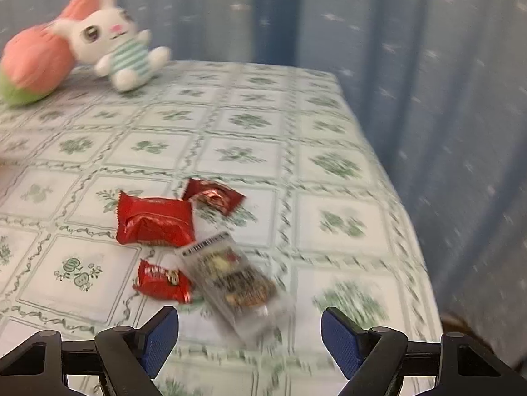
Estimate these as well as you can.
<question>What length does the small red candy located at (162, 281) have, in centimetres? Round it. Answer in a sentence.</question>
<answer>That's around 4 cm.</answer>
<question>From where the camera stands, is the dark red packet located at (214, 194) or the large red packet located at (155, 220) closer? Answer in a sentence.</question>
<answer>That's the large red packet.</answer>
<question>The dark red packet located at (214, 194) to the small red candy located at (162, 281), how far, in centimetres? Round it. Answer in a sentence.</question>
<answer>The distance is about 10 cm.</answer>
